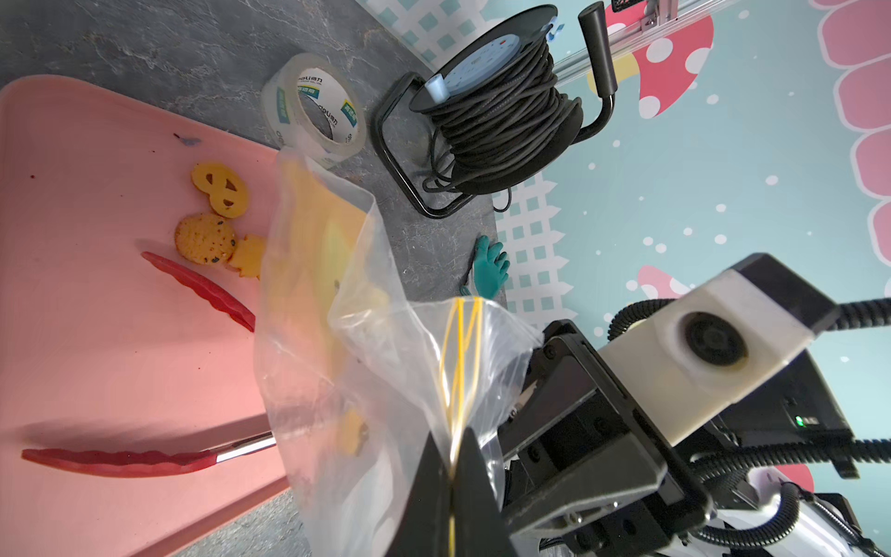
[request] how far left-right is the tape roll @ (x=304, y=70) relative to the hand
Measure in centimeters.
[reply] 15.1 centimeters to the left, roughly.
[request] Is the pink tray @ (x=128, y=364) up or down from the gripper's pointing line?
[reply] Move the gripper down.
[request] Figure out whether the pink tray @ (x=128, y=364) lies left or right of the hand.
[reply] The pink tray @ (x=128, y=364)? left.
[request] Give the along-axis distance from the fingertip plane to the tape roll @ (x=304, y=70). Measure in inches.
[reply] Close to 12.5 inches.
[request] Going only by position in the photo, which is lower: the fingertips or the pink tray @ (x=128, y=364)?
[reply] In the photo, the fingertips appear lower than the pink tray @ (x=128, y=364).
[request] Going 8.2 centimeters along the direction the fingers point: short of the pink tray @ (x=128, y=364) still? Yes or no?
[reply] Yes.
